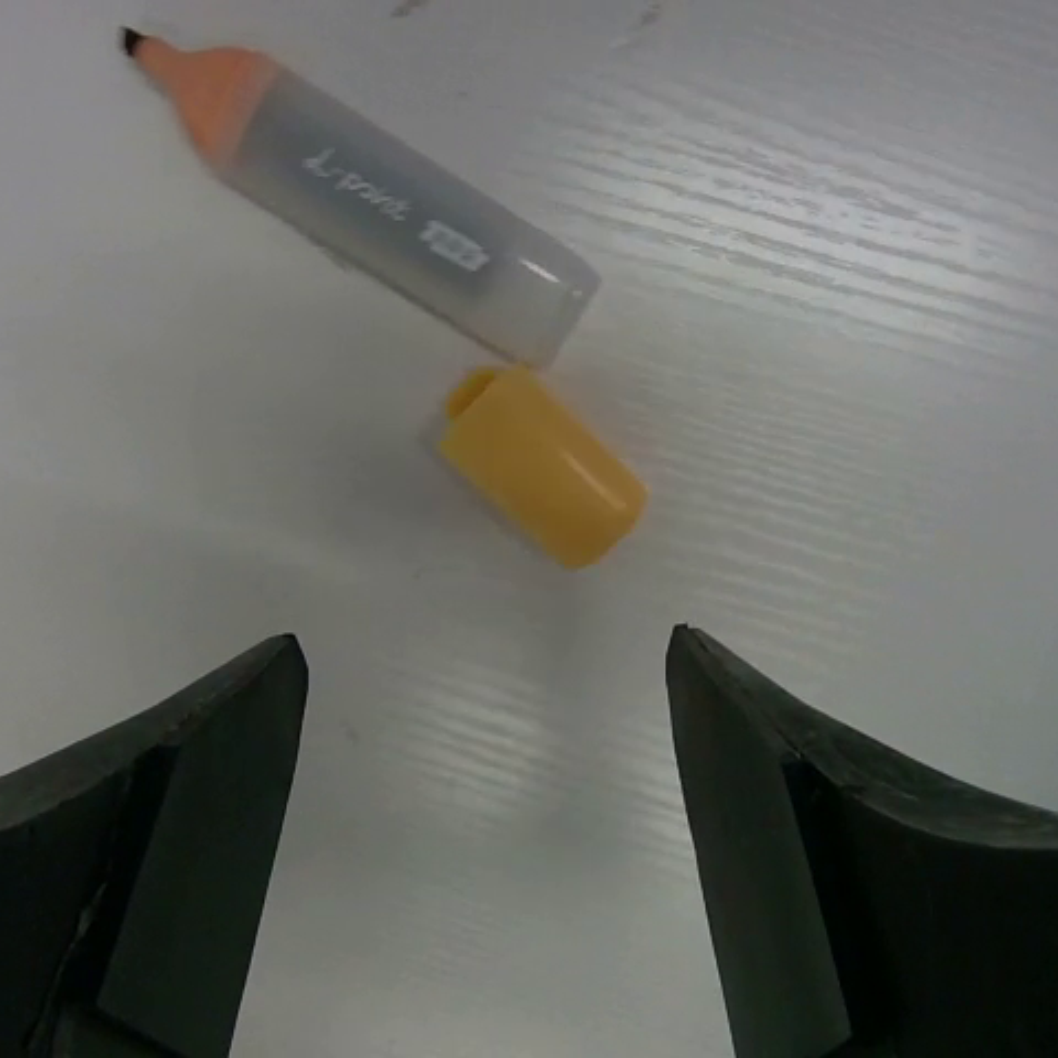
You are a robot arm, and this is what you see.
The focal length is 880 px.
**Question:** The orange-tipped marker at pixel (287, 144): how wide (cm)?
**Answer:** My estimate is 2.4 centimetres.

